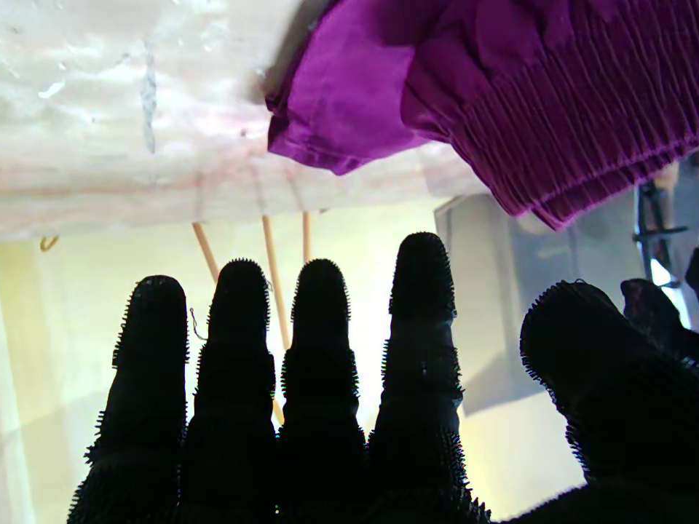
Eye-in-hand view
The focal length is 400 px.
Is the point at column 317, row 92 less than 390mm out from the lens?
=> yep
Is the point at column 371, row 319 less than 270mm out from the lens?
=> nope
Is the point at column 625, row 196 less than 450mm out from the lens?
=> nope
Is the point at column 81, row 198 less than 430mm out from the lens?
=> yep
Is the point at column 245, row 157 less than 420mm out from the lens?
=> yep
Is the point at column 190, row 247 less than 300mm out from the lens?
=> nope
